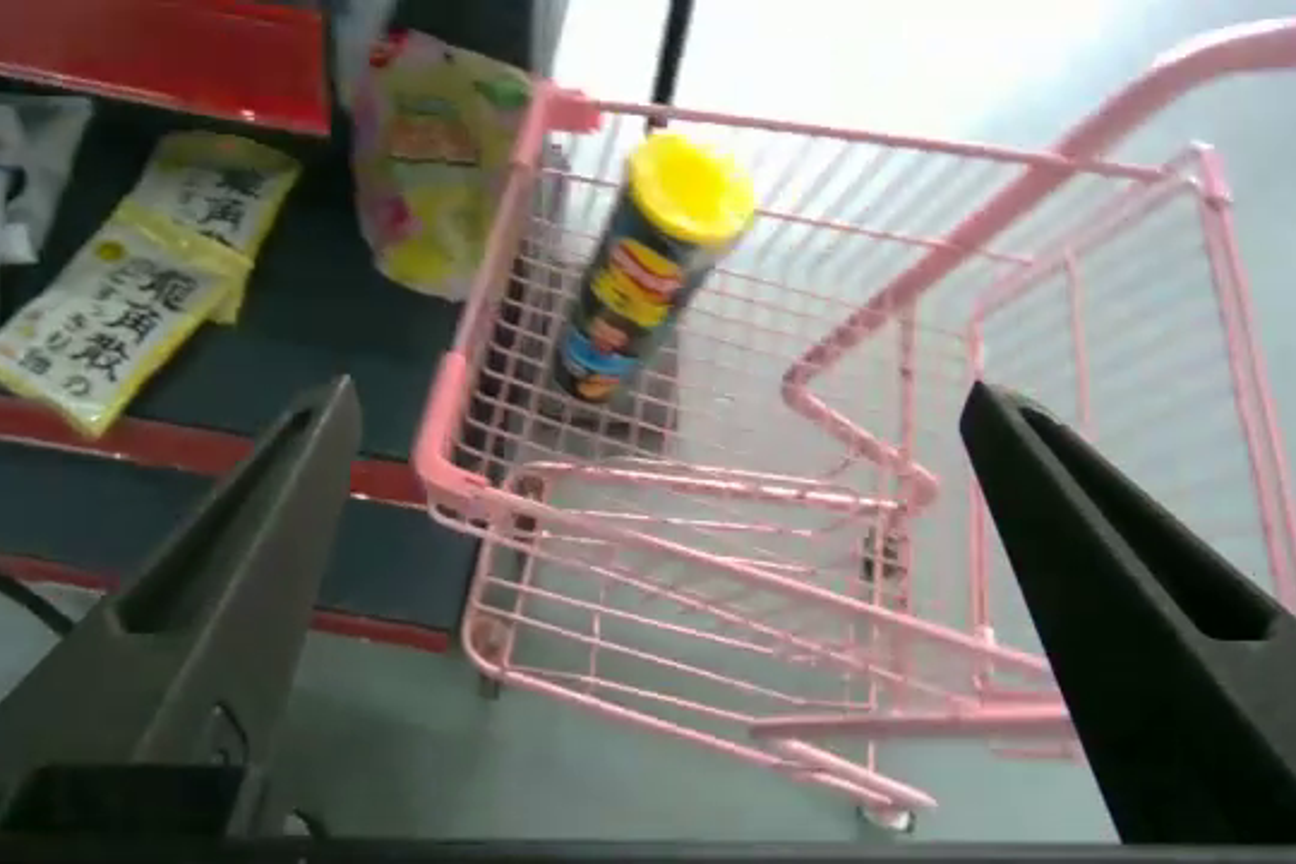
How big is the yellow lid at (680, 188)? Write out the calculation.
True size: about 6.6 cm
Endpoints: (630, 163), (746, 221)
Apparent size = sqrt((746 - 630)^2 + (221 - 163)^2) = 130 px
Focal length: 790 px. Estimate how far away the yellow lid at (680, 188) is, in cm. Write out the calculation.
Distance = focal length * true size / apparent size = 790 * 6.6 / 130 = 40.1 cm
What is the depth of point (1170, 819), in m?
0.075
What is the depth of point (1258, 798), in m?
0.063
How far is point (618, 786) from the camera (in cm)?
102.6
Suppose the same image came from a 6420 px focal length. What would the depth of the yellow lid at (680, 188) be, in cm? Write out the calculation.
Distance = focal length * true size / apparent size = 6420 * 6.6 / 130 = 325.9 cm
